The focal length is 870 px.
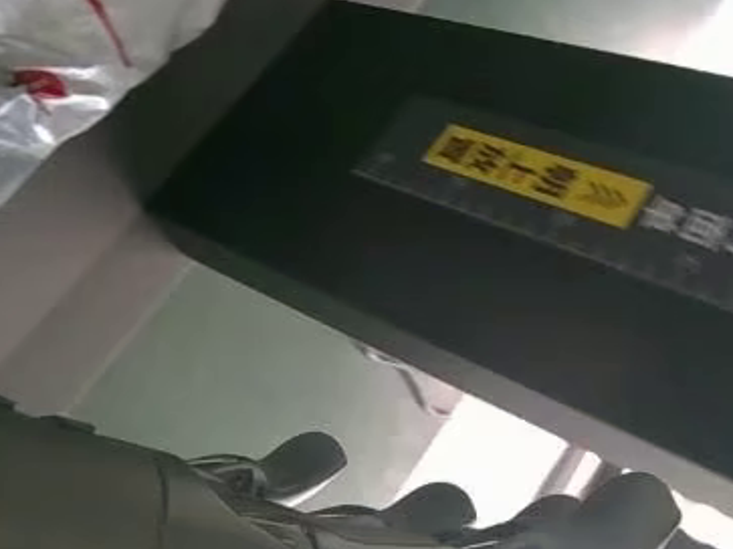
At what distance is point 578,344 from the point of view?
265 mm

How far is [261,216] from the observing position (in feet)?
1.143

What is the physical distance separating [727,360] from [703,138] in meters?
0.086

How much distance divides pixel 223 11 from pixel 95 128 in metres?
0.075

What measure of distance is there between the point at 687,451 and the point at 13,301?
0.851ft

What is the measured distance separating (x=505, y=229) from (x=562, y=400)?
0.227 ft

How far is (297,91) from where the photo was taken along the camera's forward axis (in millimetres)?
383

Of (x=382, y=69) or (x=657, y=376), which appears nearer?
(x=657, y=376)

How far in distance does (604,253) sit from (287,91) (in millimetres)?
171

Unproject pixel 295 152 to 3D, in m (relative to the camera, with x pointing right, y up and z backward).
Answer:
(-0.028, 0.050, -0.362)

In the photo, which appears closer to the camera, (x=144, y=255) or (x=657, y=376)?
(x=657, y=376)

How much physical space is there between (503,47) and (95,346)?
0.716ft

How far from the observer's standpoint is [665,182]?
28.6 cm

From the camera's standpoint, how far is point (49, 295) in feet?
1.197

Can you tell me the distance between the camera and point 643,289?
0.267 m

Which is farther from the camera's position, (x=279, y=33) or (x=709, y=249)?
(x=279, y=33)

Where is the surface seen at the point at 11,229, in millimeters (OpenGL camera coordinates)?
(-133, 17, -342)

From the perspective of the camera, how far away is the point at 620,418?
0.247 metres

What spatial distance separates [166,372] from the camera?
0.432m

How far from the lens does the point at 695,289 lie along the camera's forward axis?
26.0cm

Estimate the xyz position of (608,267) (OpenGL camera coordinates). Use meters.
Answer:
(0.079, 0.002, -0.276)
